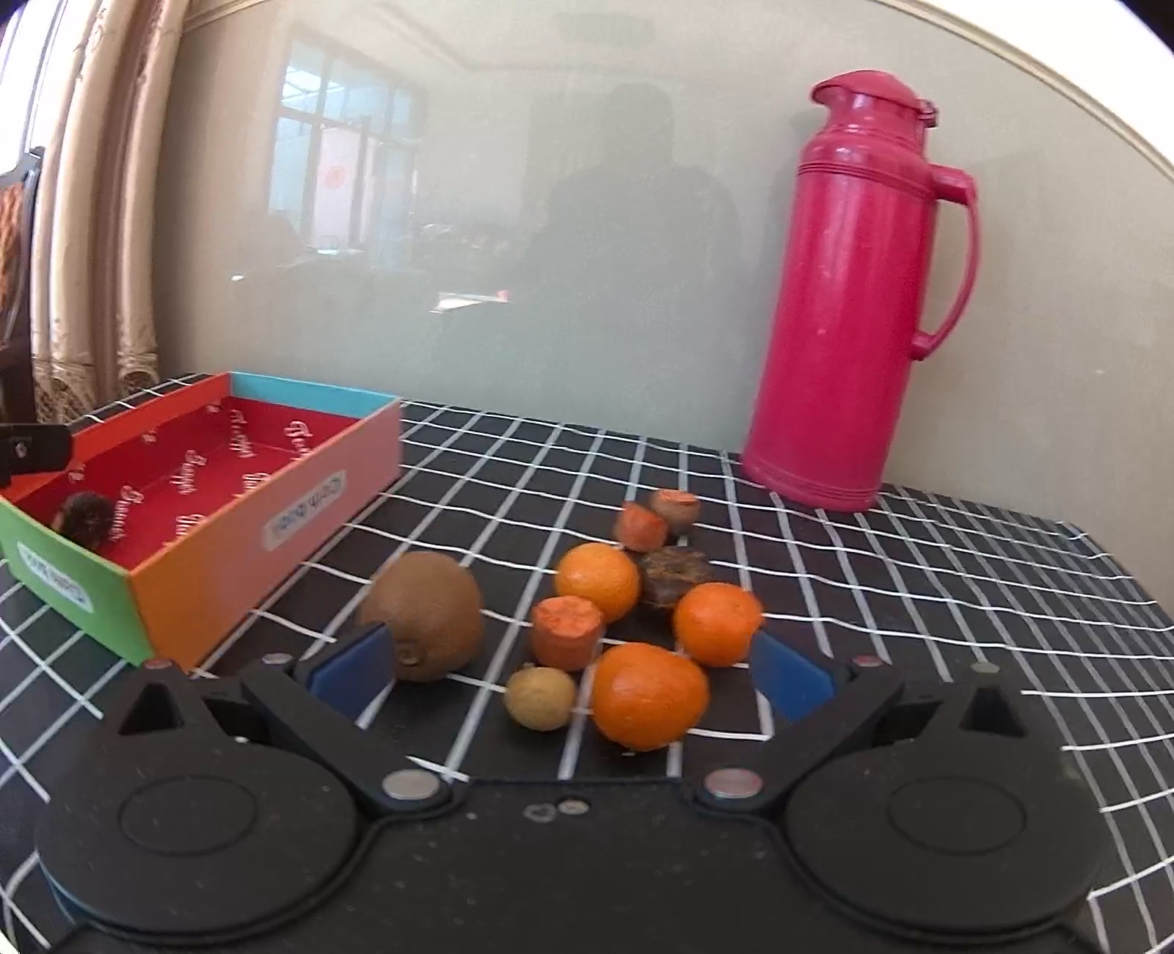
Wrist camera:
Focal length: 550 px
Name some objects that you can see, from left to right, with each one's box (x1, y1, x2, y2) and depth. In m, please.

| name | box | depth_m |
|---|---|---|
| colorful cardboard box | [0, 373, 400, 668] | 0.313 |
| brown kiwi | [358, 551, 484, 682] | 0.193 |
| small yellow longan | [504, 666, 577, 732] | 0.183 |
| dark brown dried mushroom | [639, 547, 712, 611] | 0.262 |
| pink thermos | [743, 70, 980, 511] | 0.374 |

